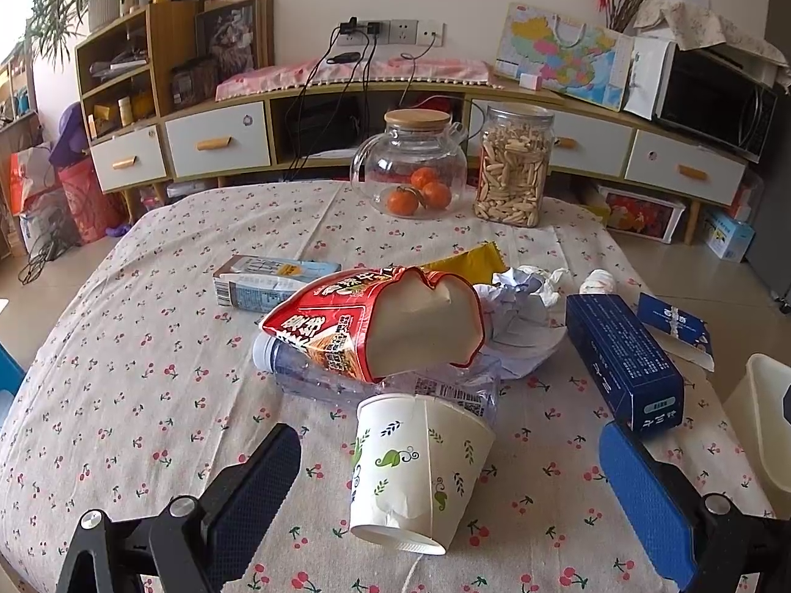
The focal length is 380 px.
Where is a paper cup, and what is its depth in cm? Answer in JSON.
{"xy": [421, 449], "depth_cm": 19.0}
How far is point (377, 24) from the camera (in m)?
0.89
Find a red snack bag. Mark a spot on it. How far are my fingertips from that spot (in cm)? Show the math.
Where the fingertips would meet: pixel (449, 421), depth ≈ 13.1 cm
Red snack bag: pixel (367, 325), depth ≈ 18.1 cm
Forward = object depth − fingertip depth = 18.1 − 13.1 = 5.0 cm
Right of the fingertips ≈ -4.0 cm
Down from the fingertips ≈ -3.4 cm
Straight-line distance = √(forward² + right² + down²) = √(5.0² + (-4.0)² + (-3.4)²) = 7.2 cm
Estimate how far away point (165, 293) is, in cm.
33.4
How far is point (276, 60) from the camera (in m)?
0.94
